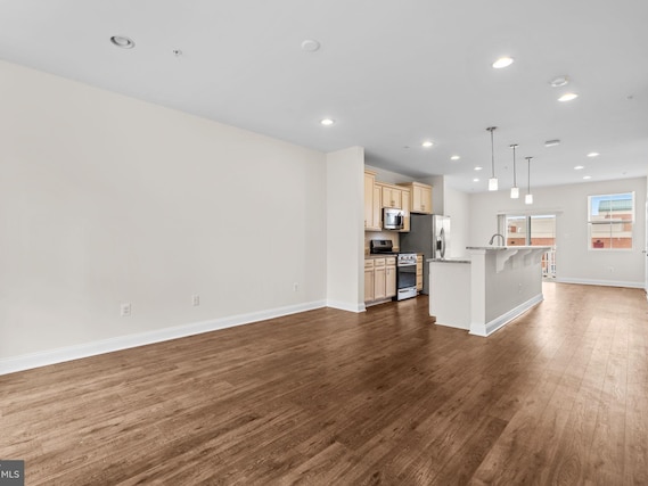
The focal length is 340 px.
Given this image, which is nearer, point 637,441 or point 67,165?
point 637,441

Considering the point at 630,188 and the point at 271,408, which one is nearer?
the point at 271,408

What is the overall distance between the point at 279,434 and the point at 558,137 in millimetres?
5669

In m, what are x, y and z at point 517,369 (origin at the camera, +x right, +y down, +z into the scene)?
(1.79, 1.17, 3.25)

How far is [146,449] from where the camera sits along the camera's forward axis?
1917mm

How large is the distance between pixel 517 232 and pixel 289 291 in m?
8.60

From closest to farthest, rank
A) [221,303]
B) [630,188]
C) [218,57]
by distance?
1. [218,57]
2. [221,303]
3. [630,188]

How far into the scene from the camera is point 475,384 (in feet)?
9.49

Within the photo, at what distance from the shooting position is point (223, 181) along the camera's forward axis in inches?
182

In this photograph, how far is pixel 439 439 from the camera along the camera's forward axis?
81.7 inches

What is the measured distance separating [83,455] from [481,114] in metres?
4.97

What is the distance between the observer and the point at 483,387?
2828 mm

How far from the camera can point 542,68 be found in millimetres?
3209

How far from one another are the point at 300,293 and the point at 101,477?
13.3 feet

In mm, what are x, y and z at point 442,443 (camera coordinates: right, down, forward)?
(692, 1179, 2040)

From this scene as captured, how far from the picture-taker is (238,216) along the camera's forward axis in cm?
478

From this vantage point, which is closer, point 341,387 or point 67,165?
point 341,387

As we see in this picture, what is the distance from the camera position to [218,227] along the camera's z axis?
4547 millimetres

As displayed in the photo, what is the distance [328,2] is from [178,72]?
1.68 m

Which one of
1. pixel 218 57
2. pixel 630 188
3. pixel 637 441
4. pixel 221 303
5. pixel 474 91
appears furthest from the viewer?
pixel 630 188

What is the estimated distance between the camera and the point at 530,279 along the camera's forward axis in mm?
6380

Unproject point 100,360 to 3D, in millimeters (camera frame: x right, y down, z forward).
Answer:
(-2225, 1167, 3302)

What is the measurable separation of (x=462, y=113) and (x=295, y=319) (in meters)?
3.59
